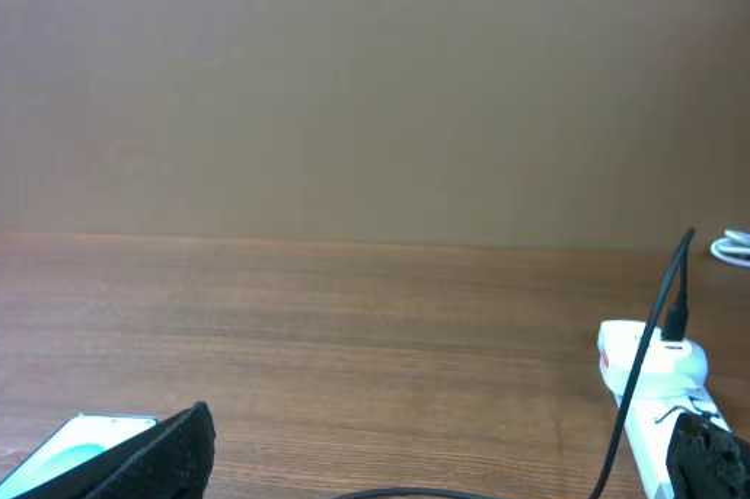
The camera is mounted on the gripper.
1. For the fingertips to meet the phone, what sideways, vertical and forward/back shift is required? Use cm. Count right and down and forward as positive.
-24.6, +17.4, +17.2
